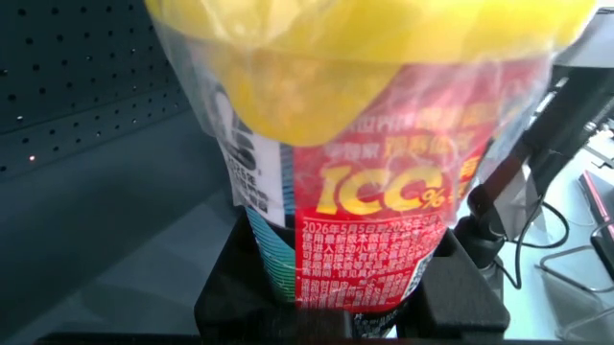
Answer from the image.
(1) How far from the camera would you say the surface at 97,115 is? In cm, please. Just the number.
Solution: 36.8
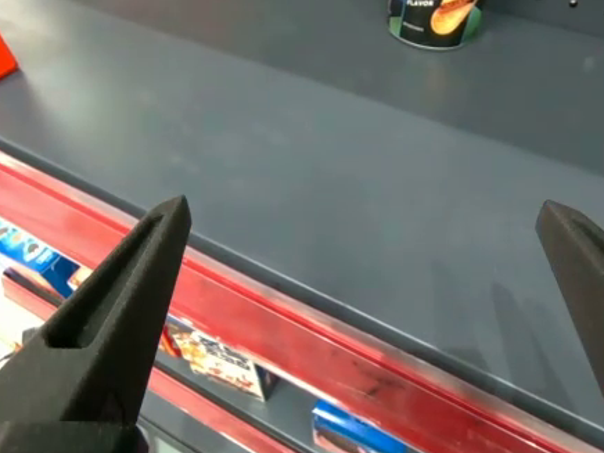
(2) How far from the camera would you say the surface at 521,376 is? In cm, please. Just the number.
Solution: 18.5
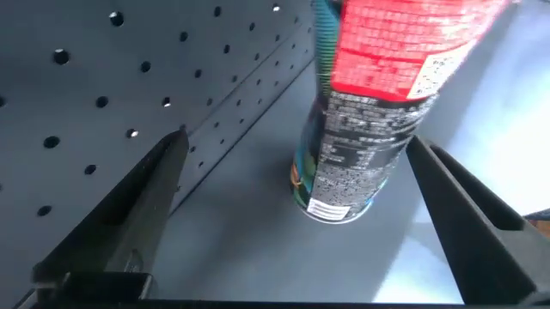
(3) How far from the camera would you say the surface at 403,262 is? In cm, please. Just the number.
Solution: 19.2
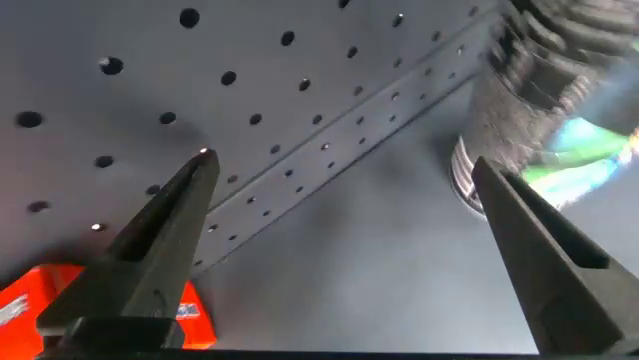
(4) How far from the camera would you say the surface at 393,223 is? In cm, please. Just the number.
Solution: 19.2
